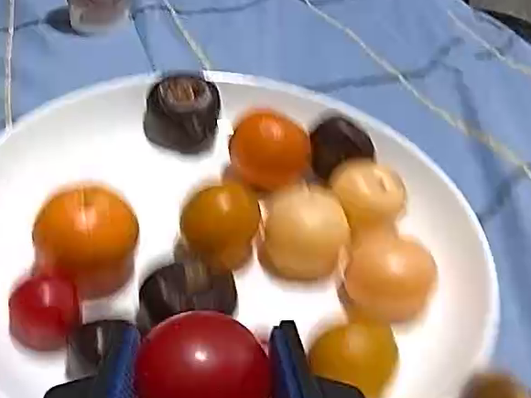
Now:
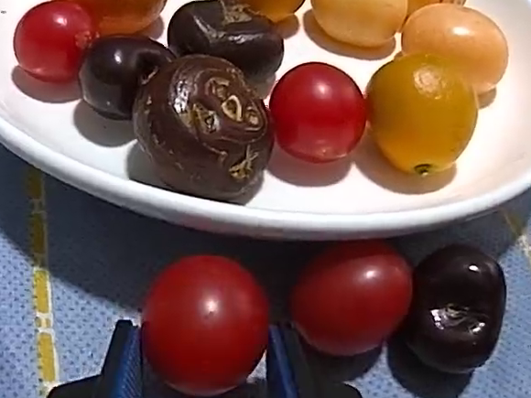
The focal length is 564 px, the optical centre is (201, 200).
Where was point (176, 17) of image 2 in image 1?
[145, 285]
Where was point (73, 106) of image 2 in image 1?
[62, 371]
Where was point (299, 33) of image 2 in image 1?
[253, 265]
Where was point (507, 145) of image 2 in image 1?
[430, 367]
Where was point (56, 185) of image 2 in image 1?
out of view
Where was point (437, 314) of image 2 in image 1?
out of view
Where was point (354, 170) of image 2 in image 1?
out of view
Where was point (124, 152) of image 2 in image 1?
out of view
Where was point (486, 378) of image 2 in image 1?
out of view
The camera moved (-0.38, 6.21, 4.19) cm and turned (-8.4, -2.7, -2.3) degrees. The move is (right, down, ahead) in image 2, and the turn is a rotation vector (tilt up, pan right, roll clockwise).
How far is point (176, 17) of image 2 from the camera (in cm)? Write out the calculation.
Match in image 1: (145, 285)
Lens distortion: too large to triangulate
Estimated depth: about 18.7 cm
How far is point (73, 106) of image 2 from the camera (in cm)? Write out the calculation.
Match in image 1: (62, 371)
Lens distortion: too large to triangulate
Estimated depth: about 18.5 cm
